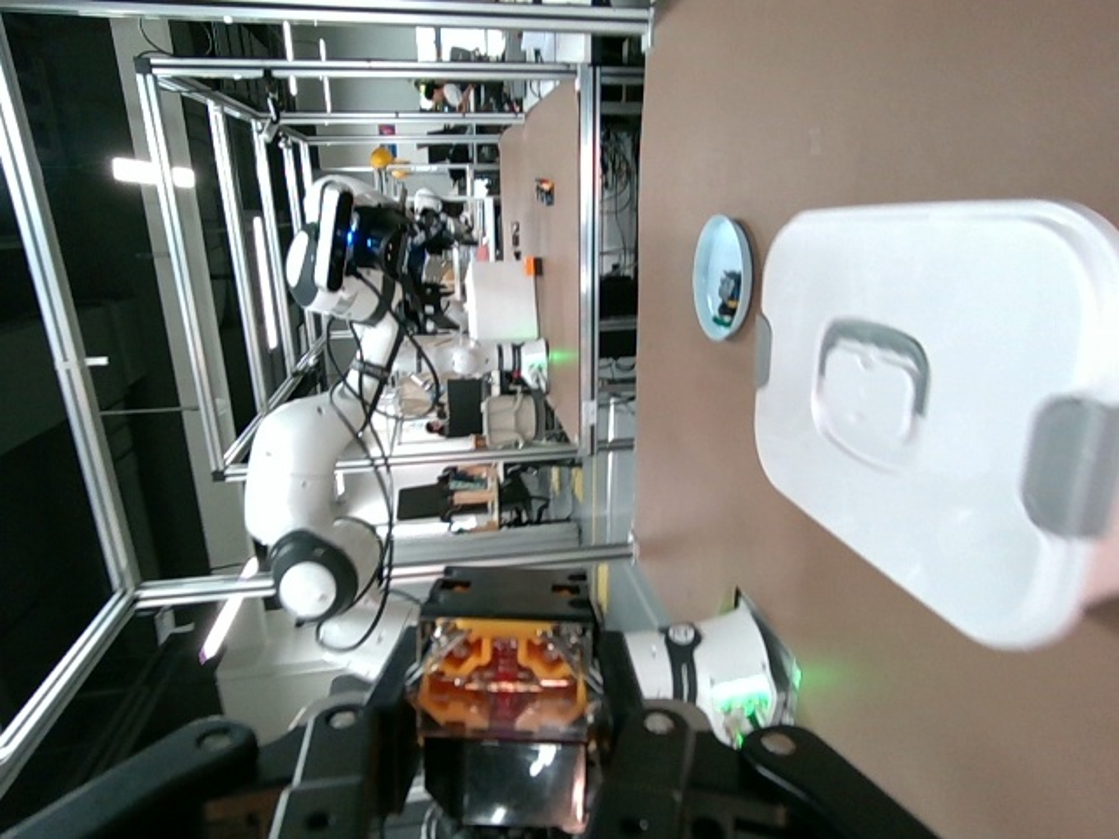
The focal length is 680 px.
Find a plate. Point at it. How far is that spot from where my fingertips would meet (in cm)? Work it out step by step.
Where the fingertips would meet: at (519, 668), depth ~ 16.4 cm
Plate: at (721, 275), depth ~ 101.7 cm
Ahead = object depth - fingertip depth = 101.7 - 16.4 = 85.3 cm
Right of the fingertips ~ 24.7 cm
Down from the fingertips ~ -28.1 cm
Distance = sqrt(ahead**2 + right**2 + down**2) = sqrt(85.3**2 + 24.7**2 + (-28.1)**2) = 93.1 cm
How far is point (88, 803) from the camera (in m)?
0.096
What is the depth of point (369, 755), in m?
0.107
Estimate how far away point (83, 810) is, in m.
0.094
